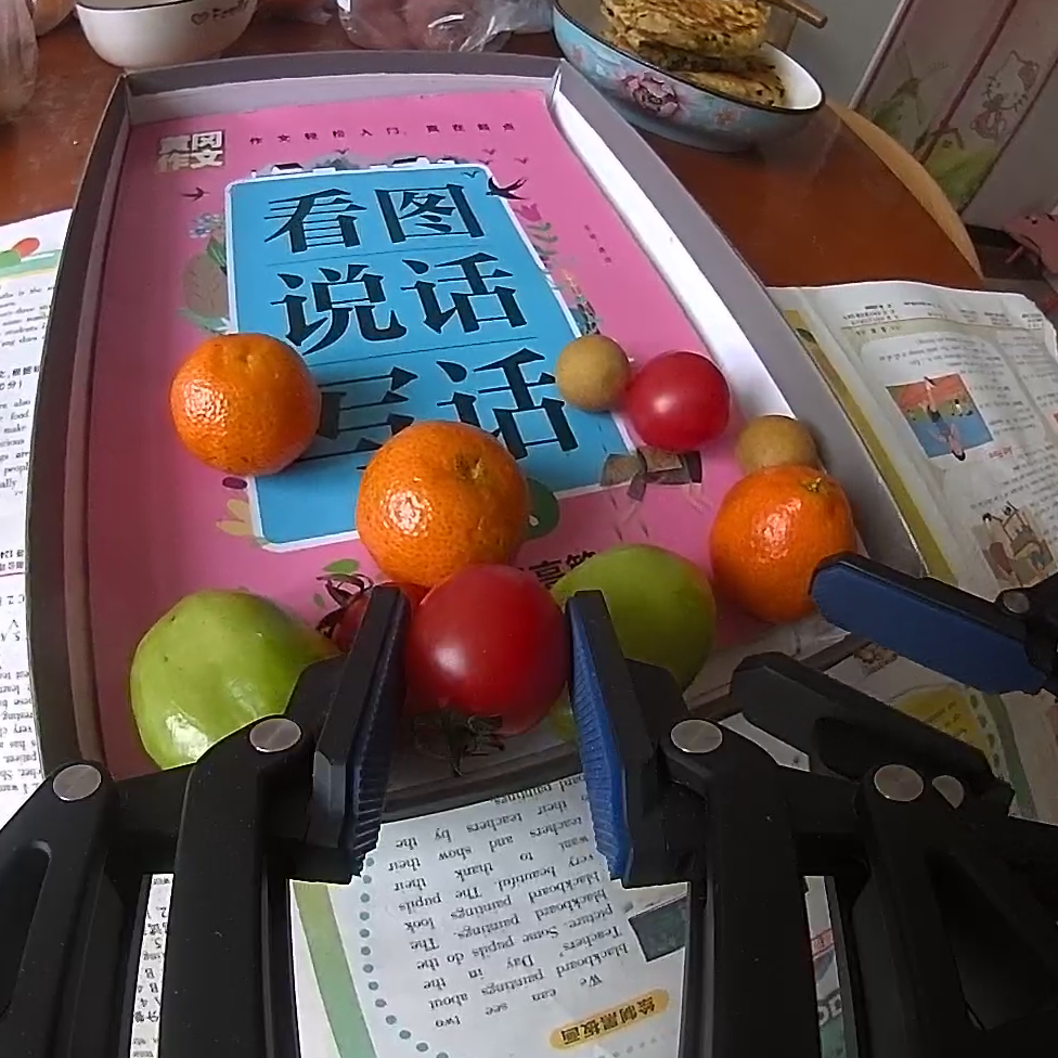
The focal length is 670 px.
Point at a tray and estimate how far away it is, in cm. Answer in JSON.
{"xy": [552, 181], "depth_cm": 28.6}
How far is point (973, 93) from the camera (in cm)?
138.8
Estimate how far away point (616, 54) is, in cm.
31.6
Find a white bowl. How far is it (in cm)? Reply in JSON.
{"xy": [167, 10], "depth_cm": 26.2}
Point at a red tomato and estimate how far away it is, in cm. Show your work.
Location: (679, 396)
Opposite edges: (656, 358), (699, 445)
Span in the image = sqrt((699 - 656)^2 + (445 - 358)^2) = 97 px
Actual span: about 2.9 cm
Distance = focal length * actual span / span in the image = 670 * 2.9 / 97 = 20.0 cm
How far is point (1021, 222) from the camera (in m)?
1.964
